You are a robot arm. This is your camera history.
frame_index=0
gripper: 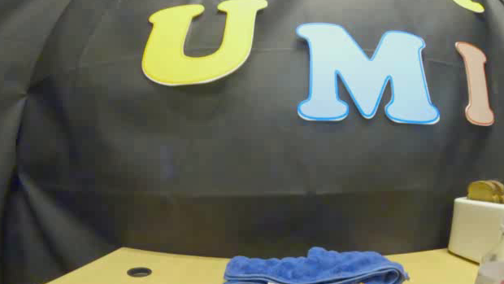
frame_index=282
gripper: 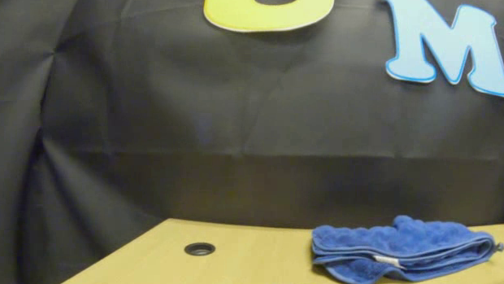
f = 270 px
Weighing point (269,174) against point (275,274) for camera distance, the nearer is point (275,274).
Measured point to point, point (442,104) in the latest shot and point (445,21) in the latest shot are 28 cm apart.
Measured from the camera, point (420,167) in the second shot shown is 50 cm away.
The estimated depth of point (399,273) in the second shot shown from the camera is 30 cm.
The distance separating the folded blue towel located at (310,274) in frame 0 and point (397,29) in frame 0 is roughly 79 cm.
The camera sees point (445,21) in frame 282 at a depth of 48 cm.
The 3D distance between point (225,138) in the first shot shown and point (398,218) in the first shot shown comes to 50 cm.
